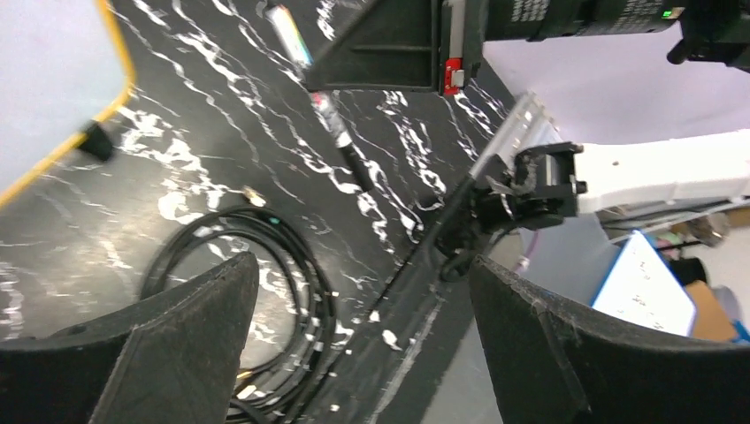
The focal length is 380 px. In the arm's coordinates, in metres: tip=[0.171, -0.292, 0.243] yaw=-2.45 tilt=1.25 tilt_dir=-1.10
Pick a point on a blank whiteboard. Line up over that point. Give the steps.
Blank whiteboard: at (66, 70)
Spot straight below the gripper: (222, 303)
Offset right in the image ≈ -0.130 m
Offset up in the image ≈ 0.138 m
Image right, in the arm's axes = (cos(yaw), sin(yaw)) = (cos(-2.45), sin(-2.45)) = (-0.770, -0.638)
Image up, in the arm's axes = (-sin(yaw), cos(yaw)) = (0.638, -0.770)
Move = offset right * image right + offset up * image up = -0.130 * (-0.770, -0.638) + 0.138 * (0.638, -0.770) = (0.188, -0.023) m
Goal = tip + move = (0.171, -0.292) + (0.188, -0.023) = (0.359, -0.315) m
Distance to move = sqrt(0.188^2 + (-0.023)^2) = 0.189 m
Lined up already (within 0.02 m)? 0.189 >= 0.02, so no
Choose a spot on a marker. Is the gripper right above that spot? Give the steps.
Marker: at (282, 19)
Spot straight below the gripper: (222, 303)
Offset right in the image ≈ -0.024 m (as if seen from straight overhead; perspective puts the point's pixel right of the landing spot)
Offset up in the image ≈ 0.147 m
Image right, in the arm's axes = (cos(yaw), sin(yaw)) = (cos(-2.45), sin(-2.45)) = (-0.770, -0.638)
Image up, in the arm's axes = (-sin(yaw), cos(yaw)) = (0.638, -0.770)
Move = offset right * image right + offset up * image up = -0.024 * (-0.770, -0.638) + 0.147 * (0.638, -0.770) = (0.112, -0.098) m
Goal = tip + move = (0.171, -0.292) + (0.112, -0.098) = (0.283, -0.390) m
Distance to move = sqrt(0.112^2 + (-0.098)^2) = 0.149 m
Lined up (within 0.02 m)? 0.149 >= 0.02, so no
